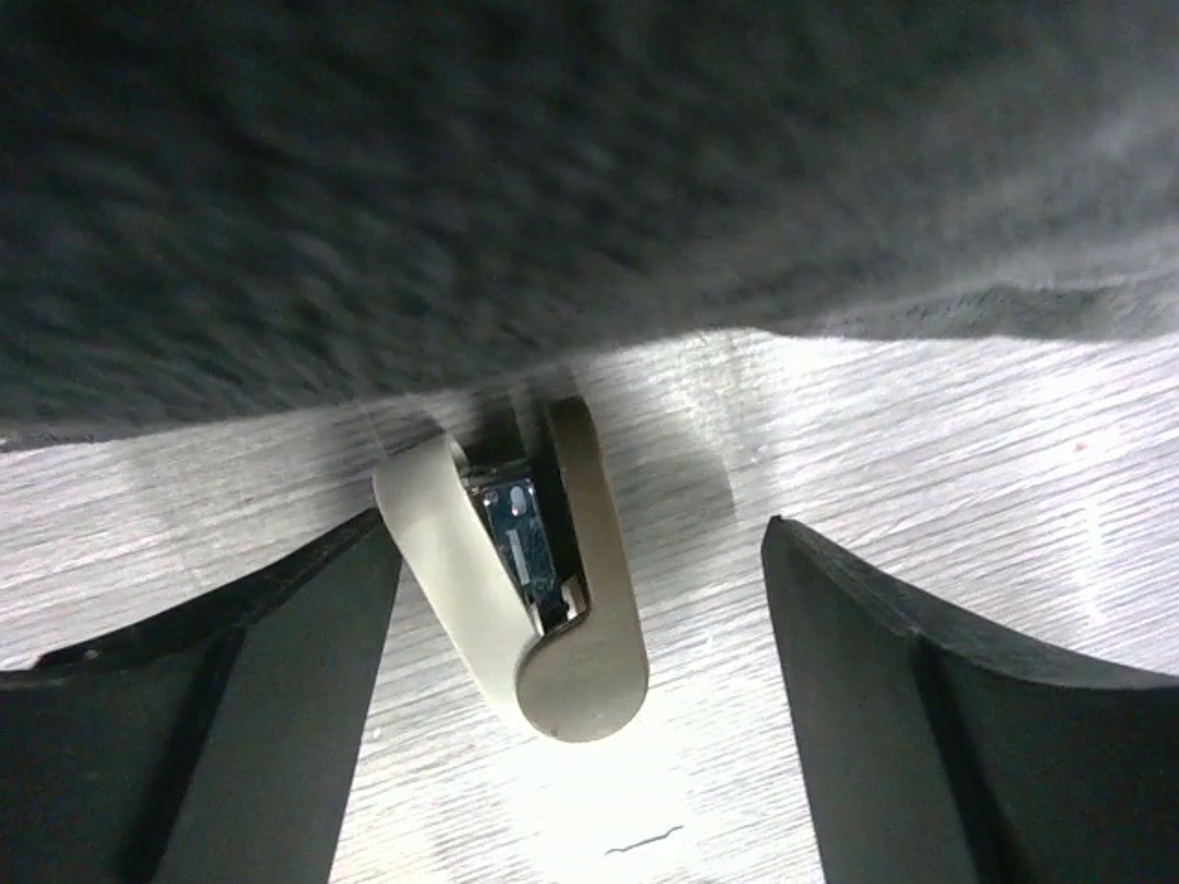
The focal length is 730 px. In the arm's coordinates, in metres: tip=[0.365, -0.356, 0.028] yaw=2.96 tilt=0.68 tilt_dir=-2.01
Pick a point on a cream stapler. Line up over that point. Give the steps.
Cream stapler: at (536, 590)
Spot straight below the gripper: (579, 526)
Error right in the image ≈ -0.010 m
Error up in the image ≈ -0.010 m
Image right, in the arm's axes = (cos(yaw), sin(yaw)) = (cos(2.96), sin(2.96)) = (-0.984, 0.181)
Image up, in the arm's axes = (-sin(yaw), cos(yaw)) = (-0.181, -0.984)
Move = error right × image right + error up × image up = -0.010 × (-0.984, 0.181) + (-0.010) × (-0.181, -0.984) = (0.012, 0.008) m
Goal = tip + move = (0.365, -0.356) + (0.012, 0.008) = (0.377, -0.348) m
Length of the move = √(0.012² + 0.008²) = 0.014 m
Lined up already (within 0.02 m)? 0.014 < 0.02, so yes
